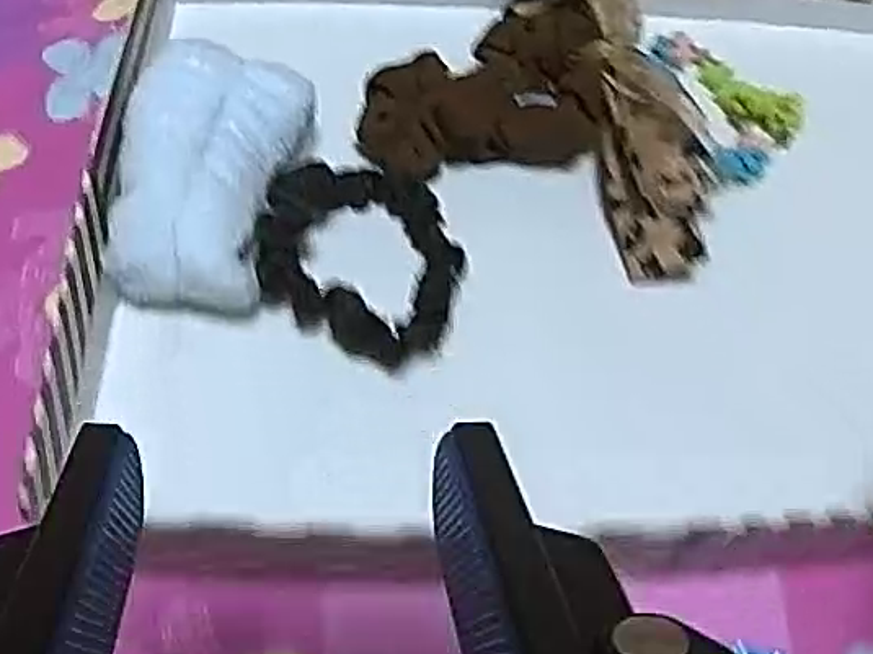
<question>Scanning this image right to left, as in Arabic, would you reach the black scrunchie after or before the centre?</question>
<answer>After</answer>
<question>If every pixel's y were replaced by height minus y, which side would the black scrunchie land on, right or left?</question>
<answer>Left</answer>
